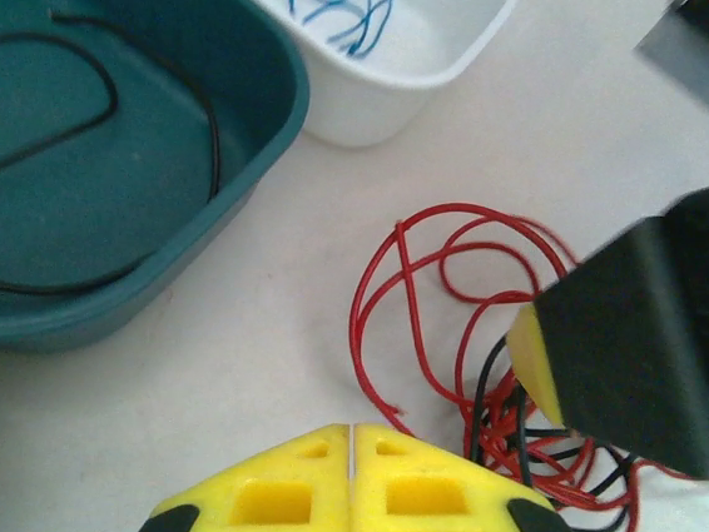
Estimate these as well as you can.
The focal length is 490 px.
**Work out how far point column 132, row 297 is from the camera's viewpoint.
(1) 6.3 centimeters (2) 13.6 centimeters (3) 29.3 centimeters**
2

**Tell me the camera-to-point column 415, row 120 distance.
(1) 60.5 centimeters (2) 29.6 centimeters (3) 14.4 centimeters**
2

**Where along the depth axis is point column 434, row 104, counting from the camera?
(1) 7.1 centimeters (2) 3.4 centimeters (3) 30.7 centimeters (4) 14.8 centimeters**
3

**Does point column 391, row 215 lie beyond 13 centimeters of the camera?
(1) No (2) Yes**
2

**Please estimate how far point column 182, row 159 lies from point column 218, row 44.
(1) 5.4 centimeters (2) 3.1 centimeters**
1

